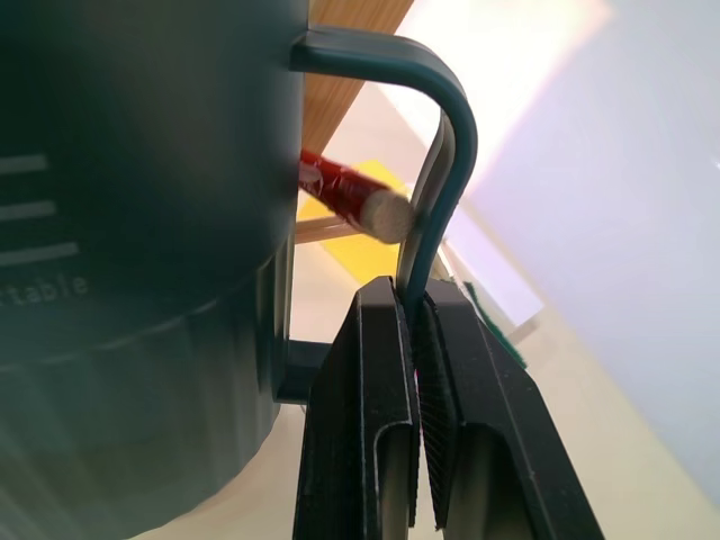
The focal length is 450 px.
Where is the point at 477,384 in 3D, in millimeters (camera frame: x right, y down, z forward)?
(18, 17, 64)

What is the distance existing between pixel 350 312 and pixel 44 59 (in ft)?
0.183

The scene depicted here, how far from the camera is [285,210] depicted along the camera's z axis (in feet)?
0.250

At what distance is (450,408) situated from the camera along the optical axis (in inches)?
2.44

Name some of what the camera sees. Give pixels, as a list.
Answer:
- mug (136, 225)

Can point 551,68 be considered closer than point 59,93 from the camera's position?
No

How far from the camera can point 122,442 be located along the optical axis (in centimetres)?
8.0

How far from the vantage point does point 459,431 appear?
6.0 cm

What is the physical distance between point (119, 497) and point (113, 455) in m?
0.016

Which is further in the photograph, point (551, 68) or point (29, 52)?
point (551, 68)

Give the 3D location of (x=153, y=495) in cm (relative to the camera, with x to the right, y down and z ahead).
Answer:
(-4.4, 5.0, 9.7)

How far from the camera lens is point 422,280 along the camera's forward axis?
80mm

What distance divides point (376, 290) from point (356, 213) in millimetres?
15

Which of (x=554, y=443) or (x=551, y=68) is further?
(x=551, y=68)

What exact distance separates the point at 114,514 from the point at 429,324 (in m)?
0.080

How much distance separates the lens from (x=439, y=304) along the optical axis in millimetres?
78

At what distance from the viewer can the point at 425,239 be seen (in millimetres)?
75

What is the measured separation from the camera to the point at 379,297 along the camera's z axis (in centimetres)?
8.1
